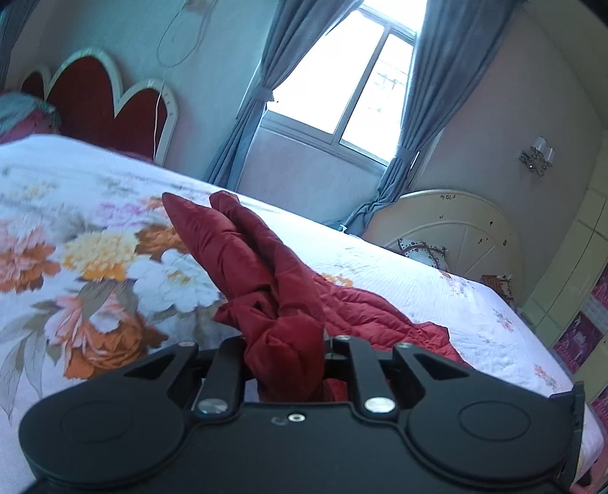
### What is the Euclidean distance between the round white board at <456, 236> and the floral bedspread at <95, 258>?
around 76.0 in

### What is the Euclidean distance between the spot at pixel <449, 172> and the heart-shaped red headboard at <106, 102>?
around 80.7 in

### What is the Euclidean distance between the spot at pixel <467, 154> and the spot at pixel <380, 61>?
around 31.4 in

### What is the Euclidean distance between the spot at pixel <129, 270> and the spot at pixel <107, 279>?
around 1.4 in

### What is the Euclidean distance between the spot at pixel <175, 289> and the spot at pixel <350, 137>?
around 56.8 in

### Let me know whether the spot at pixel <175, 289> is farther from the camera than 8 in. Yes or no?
yes

